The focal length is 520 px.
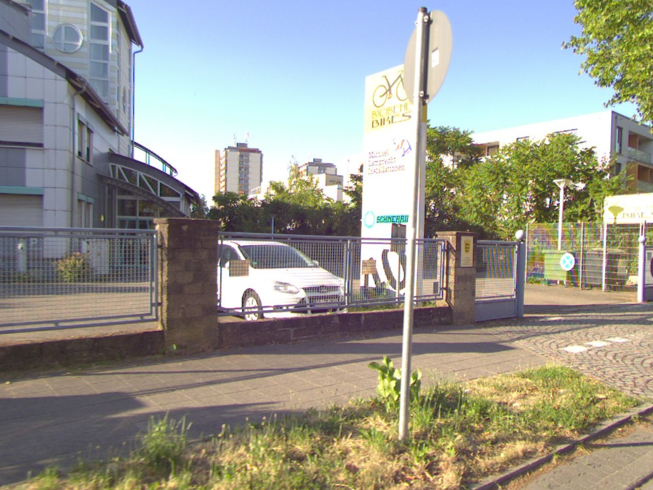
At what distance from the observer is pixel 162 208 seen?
26749 millimetres

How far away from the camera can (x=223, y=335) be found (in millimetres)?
6493

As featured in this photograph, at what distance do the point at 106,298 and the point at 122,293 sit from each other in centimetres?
20

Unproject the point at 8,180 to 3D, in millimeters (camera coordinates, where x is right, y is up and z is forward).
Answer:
(-11688, 2266, 19523)

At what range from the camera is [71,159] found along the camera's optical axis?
807 inches

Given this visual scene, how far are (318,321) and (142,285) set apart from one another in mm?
2431

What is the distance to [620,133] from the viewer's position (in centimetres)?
4479

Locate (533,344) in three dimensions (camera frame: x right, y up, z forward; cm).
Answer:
(305, -141, 760)

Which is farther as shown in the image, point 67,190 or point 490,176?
point 490,176

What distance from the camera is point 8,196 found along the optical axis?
19719mm

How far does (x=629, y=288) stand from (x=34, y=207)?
21.8 m

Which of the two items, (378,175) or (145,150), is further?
(145,150)

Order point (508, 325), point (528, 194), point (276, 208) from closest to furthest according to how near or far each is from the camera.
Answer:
point (508, 325)
point (528, 194)
point (276, 208)

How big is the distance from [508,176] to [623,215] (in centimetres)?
529

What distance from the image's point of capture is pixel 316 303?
24.8 ft

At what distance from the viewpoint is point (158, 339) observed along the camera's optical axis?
19.8 feet

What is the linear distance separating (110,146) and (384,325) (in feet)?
81.8

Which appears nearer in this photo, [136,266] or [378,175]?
[136,266]

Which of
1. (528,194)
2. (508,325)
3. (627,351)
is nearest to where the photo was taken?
(627,351)

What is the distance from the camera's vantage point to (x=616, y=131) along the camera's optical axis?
43868 mm

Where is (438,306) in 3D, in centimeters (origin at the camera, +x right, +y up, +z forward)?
(195, -103, 896)

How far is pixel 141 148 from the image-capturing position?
71605 mm

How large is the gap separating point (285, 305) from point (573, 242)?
54.9 feet
